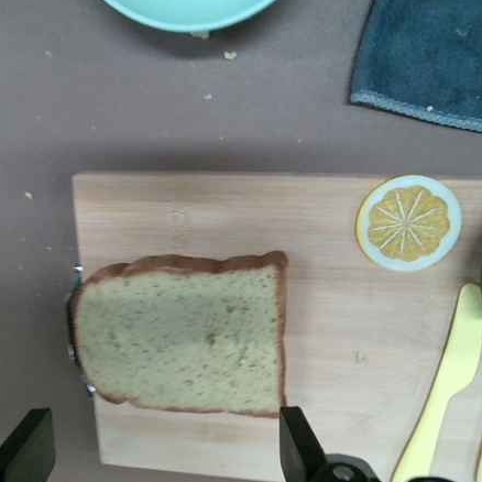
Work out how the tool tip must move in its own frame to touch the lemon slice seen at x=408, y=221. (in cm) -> You'd move 13.9 cm to the right, 7.3 cm up and 9.5 cm forward.
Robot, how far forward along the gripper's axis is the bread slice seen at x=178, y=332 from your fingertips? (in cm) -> About 11.9 cm.
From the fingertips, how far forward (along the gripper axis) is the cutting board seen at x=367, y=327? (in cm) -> Estimated 11.6 cm.
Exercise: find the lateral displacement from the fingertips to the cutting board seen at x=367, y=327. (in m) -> Looks like 0.125 m to the right.
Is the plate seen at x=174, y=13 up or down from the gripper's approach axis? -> In gripper coordinates, pointing straight at the plate seen at x=174, y=13 requires the gripper to move up.
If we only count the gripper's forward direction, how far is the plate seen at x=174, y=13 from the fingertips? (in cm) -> 7.5 cm.
